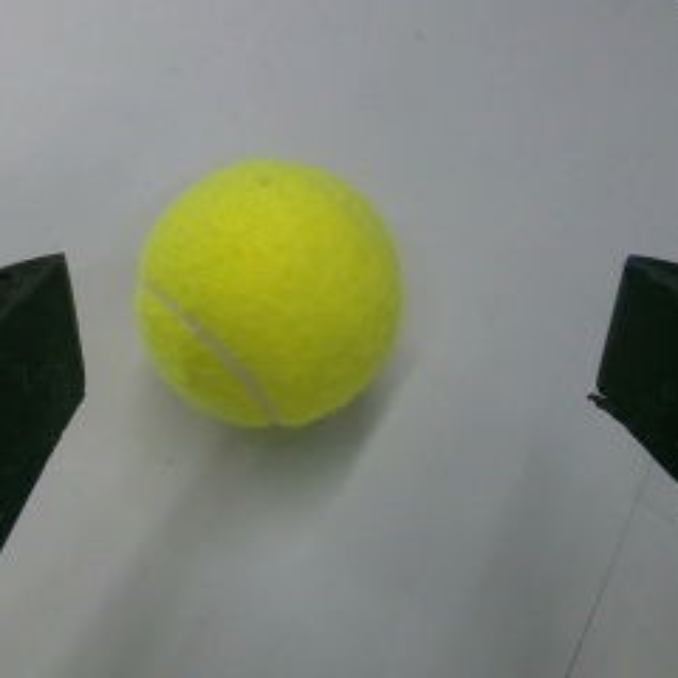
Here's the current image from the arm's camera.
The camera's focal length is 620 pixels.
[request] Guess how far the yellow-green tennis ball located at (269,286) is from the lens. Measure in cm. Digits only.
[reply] 12.7
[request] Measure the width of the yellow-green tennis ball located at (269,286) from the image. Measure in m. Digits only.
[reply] 0.061
